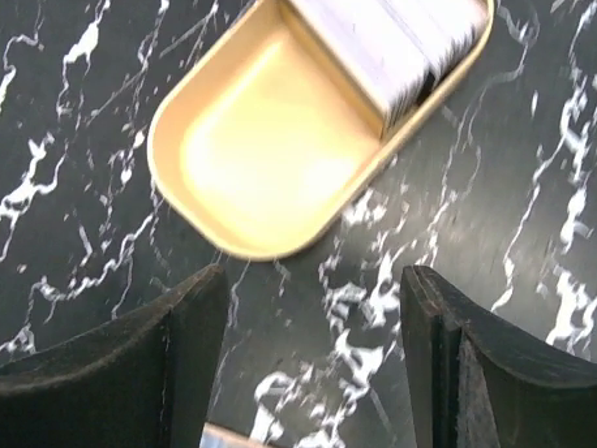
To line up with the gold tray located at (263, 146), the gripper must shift left.
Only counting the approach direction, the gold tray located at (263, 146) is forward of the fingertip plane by 13.1cm.
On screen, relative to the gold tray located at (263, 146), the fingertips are lower.
